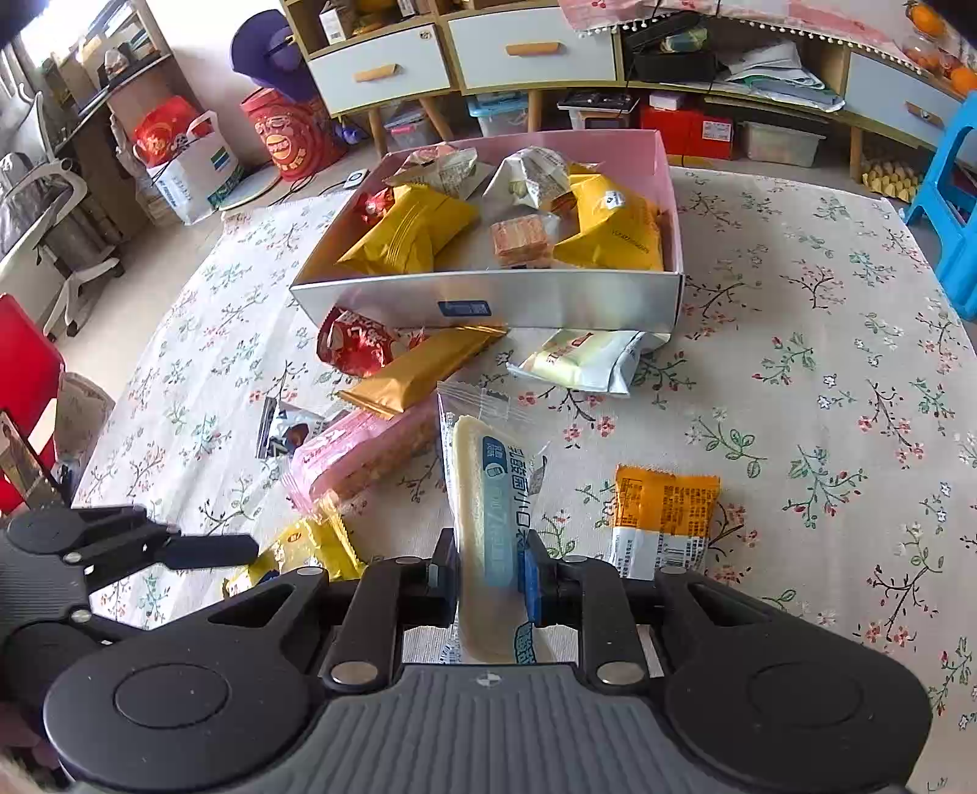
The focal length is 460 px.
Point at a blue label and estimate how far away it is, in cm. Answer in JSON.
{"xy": [449, 307], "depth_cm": 26.5}
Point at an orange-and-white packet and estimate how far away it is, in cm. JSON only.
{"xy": [663, 513], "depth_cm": 18.8}
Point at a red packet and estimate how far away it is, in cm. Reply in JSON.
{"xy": [358, 346], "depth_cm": 26.4}
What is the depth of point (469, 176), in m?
0.336
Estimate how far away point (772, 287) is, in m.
0.253
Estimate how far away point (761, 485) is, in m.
0.194
